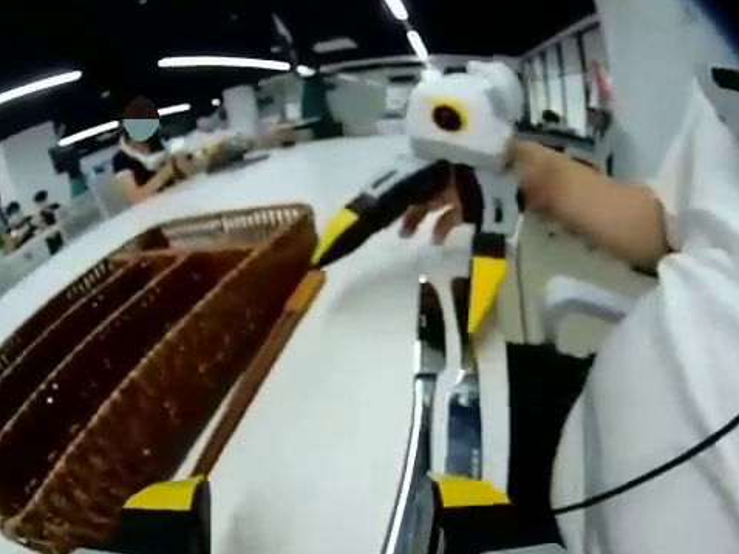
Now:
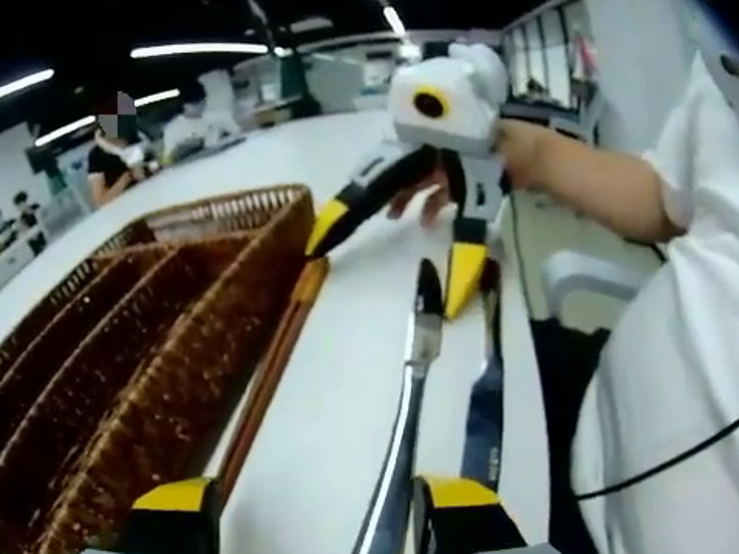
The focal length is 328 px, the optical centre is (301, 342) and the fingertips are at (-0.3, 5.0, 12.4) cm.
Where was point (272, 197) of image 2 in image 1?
[279, 214]
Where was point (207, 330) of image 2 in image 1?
[205, 327]
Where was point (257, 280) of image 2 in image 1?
[254, 288]
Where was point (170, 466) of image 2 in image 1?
[160, 442]
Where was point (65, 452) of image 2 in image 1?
[69, 428]
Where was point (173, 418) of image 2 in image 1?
[168, 403]
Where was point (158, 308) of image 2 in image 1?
[164, 307]
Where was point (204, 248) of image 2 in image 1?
[211, 256]
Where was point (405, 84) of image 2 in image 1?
[424, 96]
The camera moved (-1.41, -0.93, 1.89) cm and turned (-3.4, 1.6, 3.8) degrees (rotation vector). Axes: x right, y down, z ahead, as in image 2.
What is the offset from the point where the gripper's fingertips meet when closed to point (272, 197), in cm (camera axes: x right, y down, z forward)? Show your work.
Match in image 1: (279, 214)
Lens distortion: too large to triangulate
Depth by eye ≈ 29.5 cm
Right of the camera ≈ -2.8 cm
Down from the camera ≈ -14.1 cm
Offset = (right, down, depth) − fingertips = (-2.8, -14.1, 29.5) − (-0.3, 5.0, 12.4) = (-2.5, -19.1, 17.1) cm
If I closed now, would that point be between the fingertips? no
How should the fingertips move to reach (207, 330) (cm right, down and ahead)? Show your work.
Match in image 1: (205, 327)
Lens distortion: small
Corrected for the turn = (205, 327) rotated by (3.4, -1.6, -3.8) degrees = (193, 314)
Parallax in y = 314 − 330 = -16 px
Pixels from centre = 314 − 342 = -28 px
Depth = (focal length × move down − pixels from centre × move ahead) ÷ parallax = (328 × (-0.93) − (-28) × 1.89) ÷ (-16) = (-305.04 − (-52.92)) ÷ (-16) = -252.12 ÷ (-16) = 15.8 cm
Right of the camera = (x − centre x) × depth ÷ focal length = (207 − 301) × 15.8 ÷ 328 = -4.5 cm
Down from the camera = (y − centre y) × depth ÷ focal length = (330 − 342) × 15.8 ÷ 328 = -0.6 cm
Offset = (right, down, depth) − fingertips = (-4.5, -0.6, 15.8) − (-0.3, 5.0, 12.4) = (-4.2, -5.6, 3.4) cm
If I closed now, would that point be between the fingertips? no
